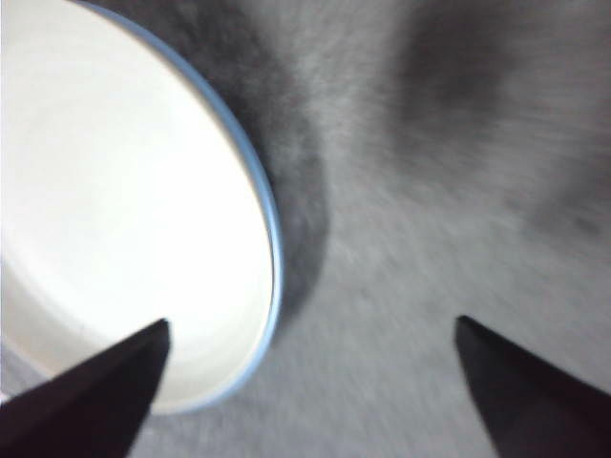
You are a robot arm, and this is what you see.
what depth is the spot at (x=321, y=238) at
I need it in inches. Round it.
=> 8
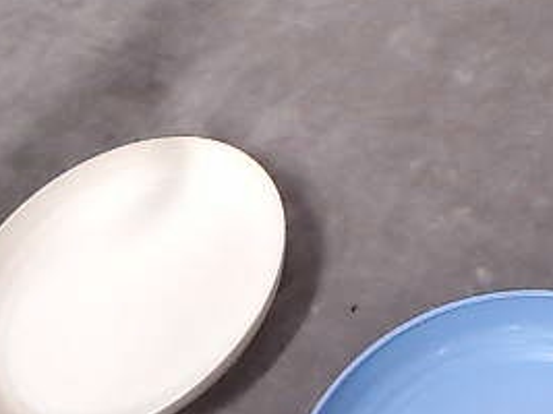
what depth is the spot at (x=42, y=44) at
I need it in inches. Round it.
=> 29
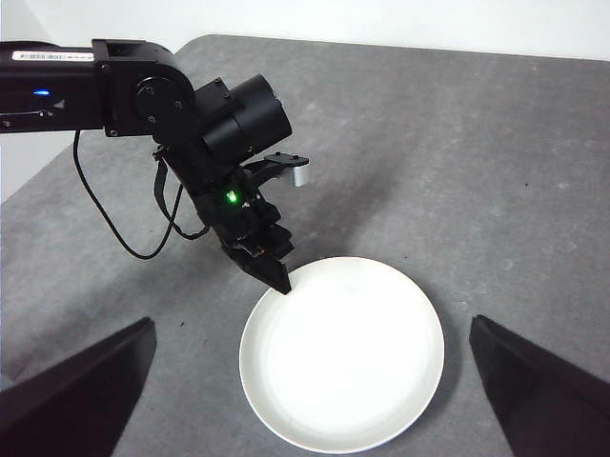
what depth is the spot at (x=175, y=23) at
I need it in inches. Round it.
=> 40
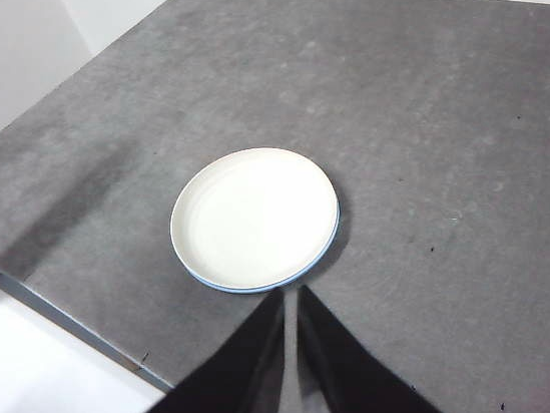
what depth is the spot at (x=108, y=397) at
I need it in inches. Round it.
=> 18
